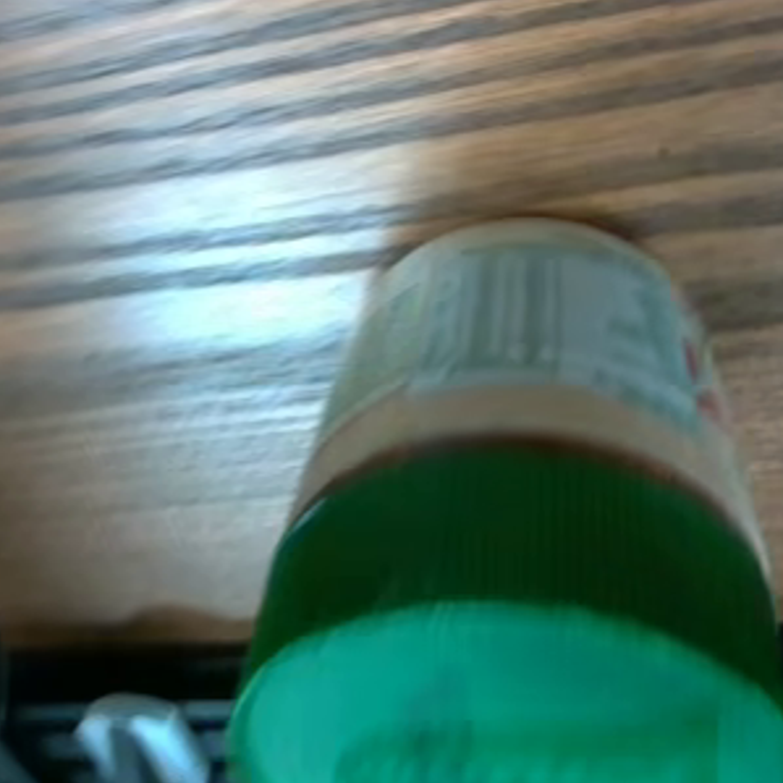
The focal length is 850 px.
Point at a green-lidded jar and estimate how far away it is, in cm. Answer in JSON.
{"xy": [514, 669], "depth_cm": 8.6}
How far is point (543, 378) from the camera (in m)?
0.107
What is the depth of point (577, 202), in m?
0.144
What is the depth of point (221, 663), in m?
0.227
